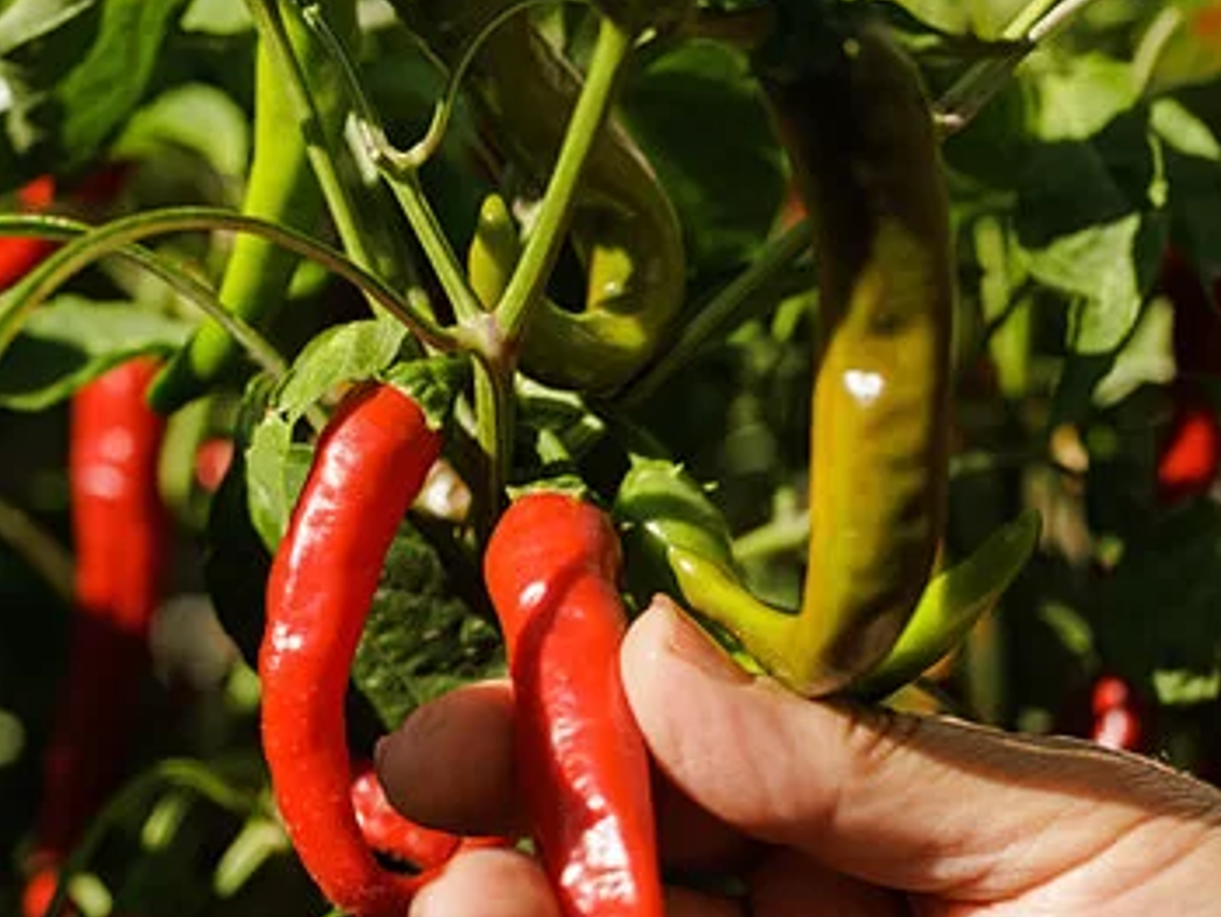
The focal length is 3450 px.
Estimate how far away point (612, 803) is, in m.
0.482
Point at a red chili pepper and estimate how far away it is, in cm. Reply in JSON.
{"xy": [587, 821], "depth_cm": 48.5}
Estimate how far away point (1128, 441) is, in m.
0.626
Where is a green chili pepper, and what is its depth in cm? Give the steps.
Pixel: (859, 364)
Edge pixels: (845, 685), (880, 29)
Span in the image = sqrt((880 - 845)^2 + (685 - 29)^2) = 657 px
Actual span ≈ 8.7 cm
Depth = focal length * actual span / span in the image = 3450 * 8.7 / 657 = 45.7 cm
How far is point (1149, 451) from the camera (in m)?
0.630
